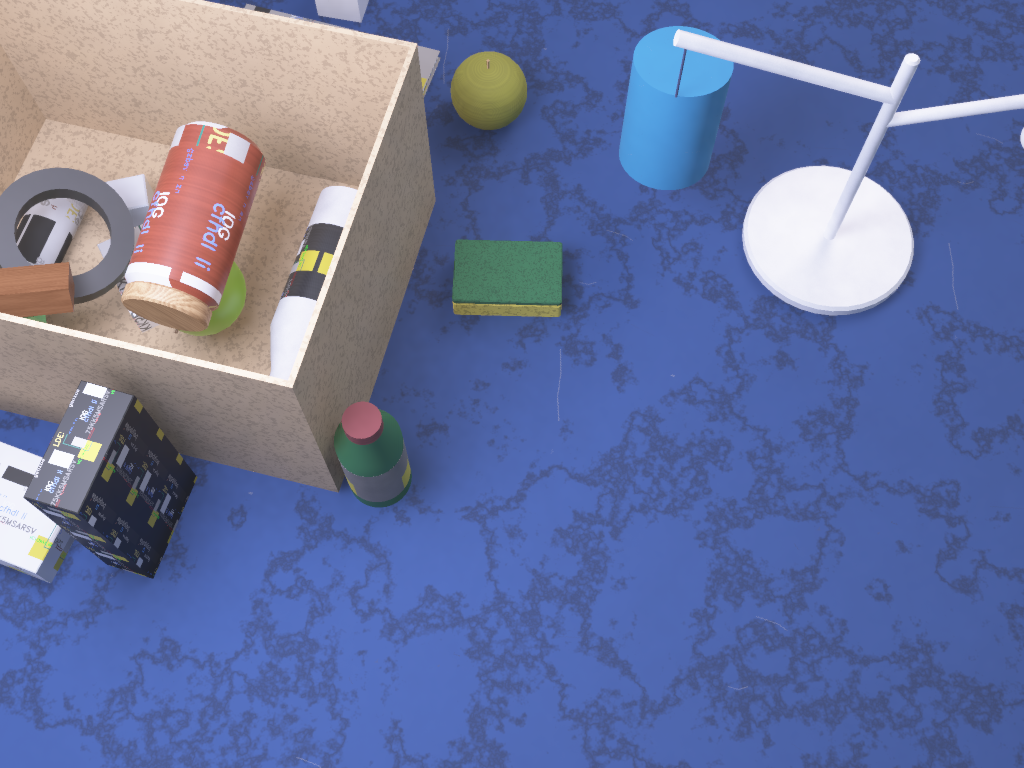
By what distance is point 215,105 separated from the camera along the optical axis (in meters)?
1.027

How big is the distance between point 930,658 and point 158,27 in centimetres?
80.7

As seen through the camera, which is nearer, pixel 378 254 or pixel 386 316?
pixel 378 254

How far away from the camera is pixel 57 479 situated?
788 mm

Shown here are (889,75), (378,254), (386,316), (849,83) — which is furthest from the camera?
(889,75)

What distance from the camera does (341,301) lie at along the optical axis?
841mm

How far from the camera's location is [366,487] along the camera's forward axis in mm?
918

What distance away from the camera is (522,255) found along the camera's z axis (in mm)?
1030

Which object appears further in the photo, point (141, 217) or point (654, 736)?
point (141, 217)

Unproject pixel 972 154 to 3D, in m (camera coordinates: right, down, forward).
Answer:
(0.444, -0.221, 1.107)

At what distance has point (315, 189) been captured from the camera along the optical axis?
1.090m

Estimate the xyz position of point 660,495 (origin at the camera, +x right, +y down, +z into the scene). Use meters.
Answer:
(0.125, 0.094, 0.968)

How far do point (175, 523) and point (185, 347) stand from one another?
164 millimetres

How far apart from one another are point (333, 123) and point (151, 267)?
231 millimetres

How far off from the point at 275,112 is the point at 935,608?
0.699m

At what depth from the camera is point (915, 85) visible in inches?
44.89

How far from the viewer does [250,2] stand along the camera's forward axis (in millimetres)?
1187
